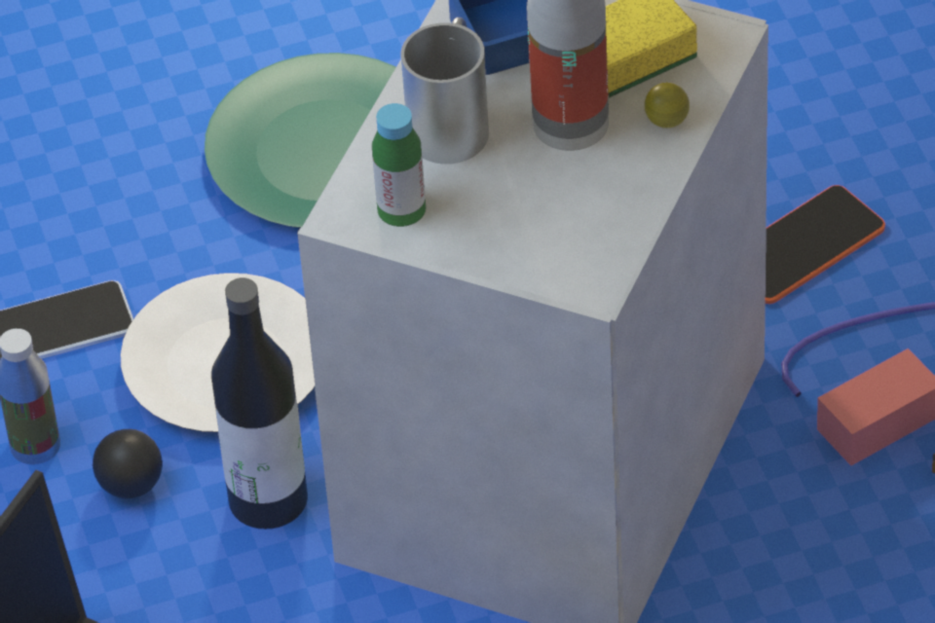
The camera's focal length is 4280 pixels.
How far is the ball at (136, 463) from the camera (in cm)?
403.2
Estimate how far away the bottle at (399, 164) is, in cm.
365.6
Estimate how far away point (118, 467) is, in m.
4.040
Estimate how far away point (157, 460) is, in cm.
405.7
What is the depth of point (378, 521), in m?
3.948
